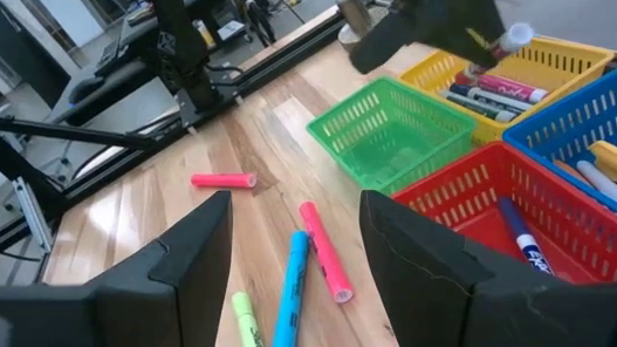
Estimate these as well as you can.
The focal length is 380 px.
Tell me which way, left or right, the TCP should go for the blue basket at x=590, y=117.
right

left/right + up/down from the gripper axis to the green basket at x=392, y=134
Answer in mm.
146 millimetres right, 99 millimetres down

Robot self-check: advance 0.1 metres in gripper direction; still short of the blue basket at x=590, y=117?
yes

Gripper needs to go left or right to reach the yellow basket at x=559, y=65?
right

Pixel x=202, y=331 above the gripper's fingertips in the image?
no

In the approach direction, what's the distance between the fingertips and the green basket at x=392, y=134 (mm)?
328 millimetres

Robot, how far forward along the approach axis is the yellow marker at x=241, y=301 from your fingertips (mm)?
182 millimetres

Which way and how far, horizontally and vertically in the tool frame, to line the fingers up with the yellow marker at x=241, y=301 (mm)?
28 millimetres left, 212 millimetres down

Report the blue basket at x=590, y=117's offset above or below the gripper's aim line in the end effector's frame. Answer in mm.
35 millimetres down

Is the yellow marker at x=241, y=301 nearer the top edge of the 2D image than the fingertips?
no

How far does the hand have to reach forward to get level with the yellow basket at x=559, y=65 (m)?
0.262 metres

